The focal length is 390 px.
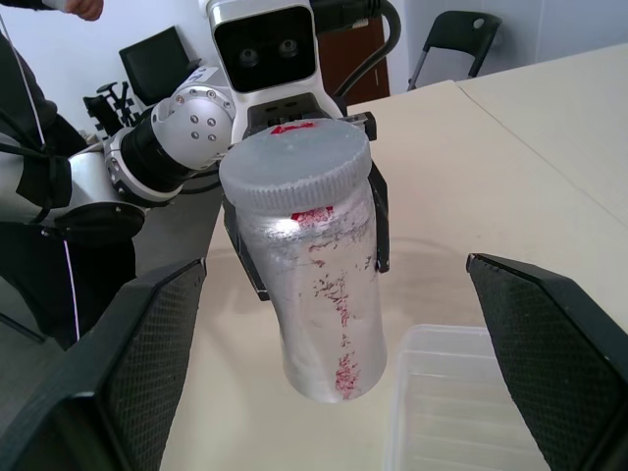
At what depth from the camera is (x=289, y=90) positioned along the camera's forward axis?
0.197 metres

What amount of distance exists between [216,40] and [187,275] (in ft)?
0.403

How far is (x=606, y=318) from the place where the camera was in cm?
6.5

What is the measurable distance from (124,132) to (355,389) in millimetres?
271

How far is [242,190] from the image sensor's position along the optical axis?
10.8 cm

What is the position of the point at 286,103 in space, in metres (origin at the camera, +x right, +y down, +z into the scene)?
(-0.013, -0.067, 0.201)

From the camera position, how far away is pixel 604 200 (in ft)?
1.207

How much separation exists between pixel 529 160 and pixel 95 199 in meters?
0.452

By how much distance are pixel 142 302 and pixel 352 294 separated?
0.245 feet

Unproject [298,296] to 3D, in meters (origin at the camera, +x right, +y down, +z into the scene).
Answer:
(-0.004, 0.021, 0.125)

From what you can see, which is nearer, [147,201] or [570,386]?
[570,386]

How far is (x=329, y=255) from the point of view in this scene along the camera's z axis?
0.383 feet

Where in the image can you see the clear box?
[461, 402]

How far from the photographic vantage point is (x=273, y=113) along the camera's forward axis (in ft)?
0.663

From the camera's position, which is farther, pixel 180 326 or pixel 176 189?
pixel 176 189

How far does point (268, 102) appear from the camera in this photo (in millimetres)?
199

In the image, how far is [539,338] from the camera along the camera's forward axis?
0.240 feet

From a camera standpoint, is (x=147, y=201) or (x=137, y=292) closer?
(x=137, y=292)
